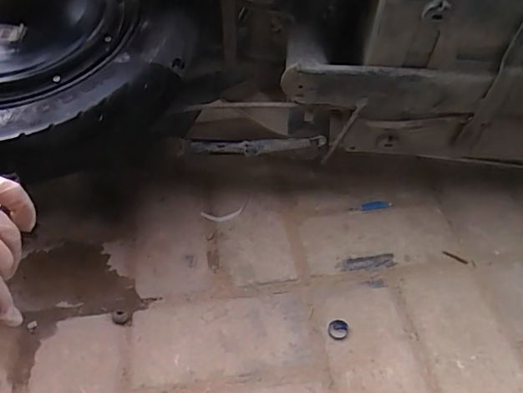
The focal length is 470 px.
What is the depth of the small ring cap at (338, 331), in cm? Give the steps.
Opposite edges: (327, 329), (348, 329)
Actual size ≈ 2.3 cm
Apparent size = 348 - 327 = 21 px
Distance from the camera = focal length * actual size / apparent size = 470 * 2.3 / 21 = 51.5 cm
